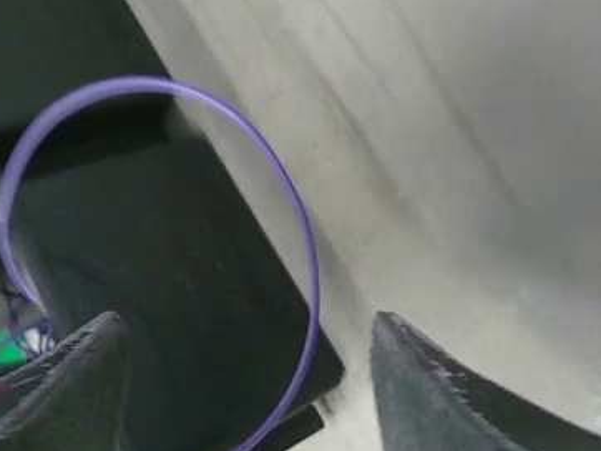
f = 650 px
**Question:** Which is closer to the camera if you compare the spot at pixel [357, 355] and the spot at pixel [332, 50]?
**Answer:** the spot at pixel [332, 50]

**Question:** the camera and the spot at pixel [402, 420] less than 0.2 meters apart? Write 1 for yes and 0 for no.
**Answer:** 1

**Question:** Please tell me whether the spot at pixel [158, 198] or the spot at pixel [127, 365] is farther from the camera.
**Answer:** the spot at pixel [158, 198]

**Question:** Depth estimate for the spot at pixel [386, 184], please.
**Answer:** 0.173 meters

**Question:** I'd like the distance from the camera to the spot at pixel [400, 426].
**Answer:** 0.117 meters

